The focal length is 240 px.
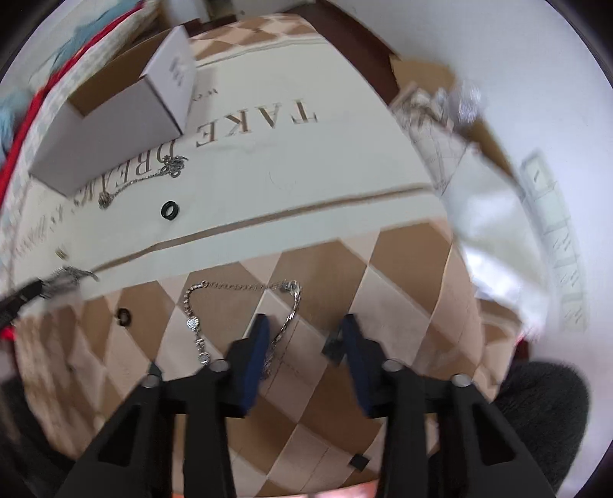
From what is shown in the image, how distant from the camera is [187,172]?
15.5 centimetres

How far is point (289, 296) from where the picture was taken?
13.4cm

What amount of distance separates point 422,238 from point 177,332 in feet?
0.556

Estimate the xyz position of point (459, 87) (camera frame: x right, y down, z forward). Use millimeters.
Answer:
(426, -476, 412)

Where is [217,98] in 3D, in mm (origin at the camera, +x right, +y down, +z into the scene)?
(-82, -152, 172)

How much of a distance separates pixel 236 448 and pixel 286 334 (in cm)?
9.0

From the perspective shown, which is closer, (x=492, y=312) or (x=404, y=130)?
(x=492, y=312)

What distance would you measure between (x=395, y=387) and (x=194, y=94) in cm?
27.3

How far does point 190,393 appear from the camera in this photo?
60 mm

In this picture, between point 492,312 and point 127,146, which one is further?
point 492,312

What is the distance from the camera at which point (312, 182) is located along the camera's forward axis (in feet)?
0.488

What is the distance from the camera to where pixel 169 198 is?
151 millimetres

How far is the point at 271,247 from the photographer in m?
0.141

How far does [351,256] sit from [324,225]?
2.5 centimetres

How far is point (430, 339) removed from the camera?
0.126 metres

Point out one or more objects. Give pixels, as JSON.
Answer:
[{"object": "fine bracelet", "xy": [193, 323]}]

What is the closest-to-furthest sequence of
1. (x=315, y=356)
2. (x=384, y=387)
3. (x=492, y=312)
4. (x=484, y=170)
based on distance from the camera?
(x=384, y=387), (x=315, y=356), (x=492, y=312), (x=484, y=170)

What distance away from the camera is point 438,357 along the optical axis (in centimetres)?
12.3
